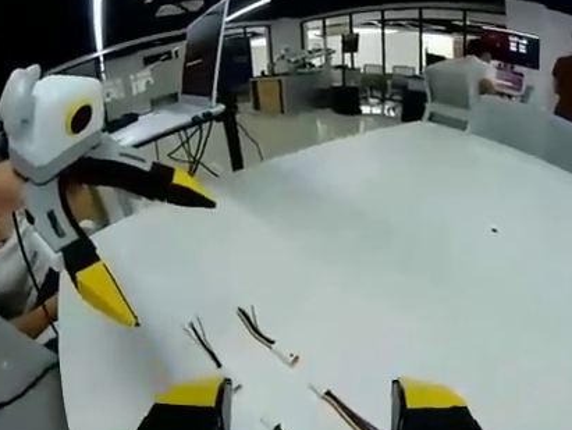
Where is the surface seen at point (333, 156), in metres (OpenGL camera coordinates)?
(0.111, 0.141, -0.682)

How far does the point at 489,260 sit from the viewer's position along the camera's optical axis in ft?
1.028

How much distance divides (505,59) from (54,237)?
335.1 cm

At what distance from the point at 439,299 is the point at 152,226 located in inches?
18.15

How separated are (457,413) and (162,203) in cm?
58.8

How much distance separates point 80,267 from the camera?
0.151 m

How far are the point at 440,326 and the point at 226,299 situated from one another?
0.230 meters

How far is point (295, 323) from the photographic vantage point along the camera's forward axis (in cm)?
27.3

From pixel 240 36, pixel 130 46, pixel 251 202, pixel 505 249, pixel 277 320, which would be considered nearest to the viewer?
pixel 277 320

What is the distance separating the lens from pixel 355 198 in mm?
488

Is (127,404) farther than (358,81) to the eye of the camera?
No

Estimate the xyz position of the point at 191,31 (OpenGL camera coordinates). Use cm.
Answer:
(-27.2, 53.1, -68.5)

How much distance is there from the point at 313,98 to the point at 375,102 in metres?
1.062

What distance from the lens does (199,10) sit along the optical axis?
440.8 centimetres

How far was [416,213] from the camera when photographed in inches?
16.92

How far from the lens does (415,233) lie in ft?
1.260

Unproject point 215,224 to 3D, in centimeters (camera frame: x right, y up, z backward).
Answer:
(-11.4, -1.4, -46.1)

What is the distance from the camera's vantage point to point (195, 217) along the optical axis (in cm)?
48.9

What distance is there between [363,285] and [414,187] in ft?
0.943

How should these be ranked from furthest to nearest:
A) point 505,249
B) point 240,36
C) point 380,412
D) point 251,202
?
1. point 240,36
2. point 251,202
3. point 505,249
4. point 380,412

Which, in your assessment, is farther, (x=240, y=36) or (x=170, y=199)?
(x=240, y=36)

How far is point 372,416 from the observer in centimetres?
17.9

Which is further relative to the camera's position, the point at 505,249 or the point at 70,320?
the point at 505,249
